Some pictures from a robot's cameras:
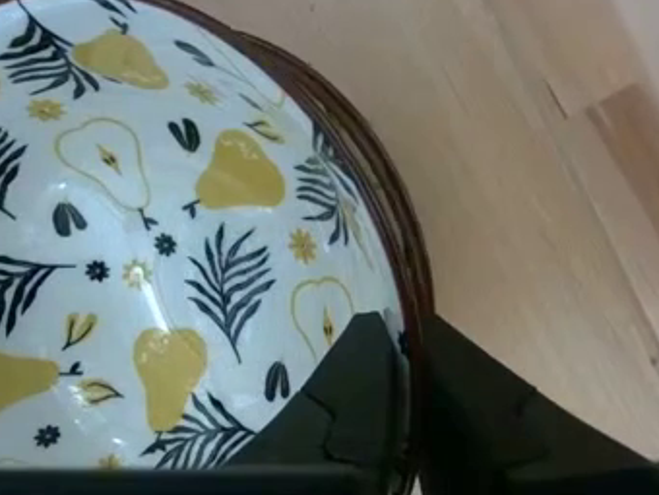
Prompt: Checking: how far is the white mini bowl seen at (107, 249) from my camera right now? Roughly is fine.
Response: 15 cm.

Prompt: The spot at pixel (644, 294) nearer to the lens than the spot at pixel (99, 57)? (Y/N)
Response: N.

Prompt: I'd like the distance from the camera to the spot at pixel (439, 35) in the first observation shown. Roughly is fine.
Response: 16 cm.

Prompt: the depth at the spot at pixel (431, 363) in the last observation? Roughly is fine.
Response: 8 cm.

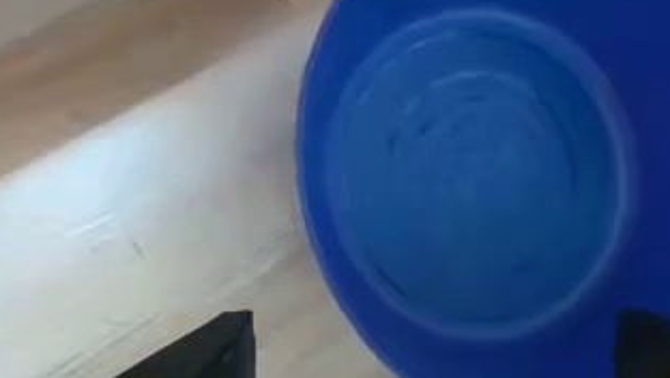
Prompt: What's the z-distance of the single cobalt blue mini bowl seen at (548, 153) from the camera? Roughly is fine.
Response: 20 cm.

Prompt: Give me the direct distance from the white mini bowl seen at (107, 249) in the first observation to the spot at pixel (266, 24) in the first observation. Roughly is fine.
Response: 8 cm.

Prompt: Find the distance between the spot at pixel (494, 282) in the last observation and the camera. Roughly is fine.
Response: 19 cm.

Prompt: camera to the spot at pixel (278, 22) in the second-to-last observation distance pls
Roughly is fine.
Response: 18 cm.

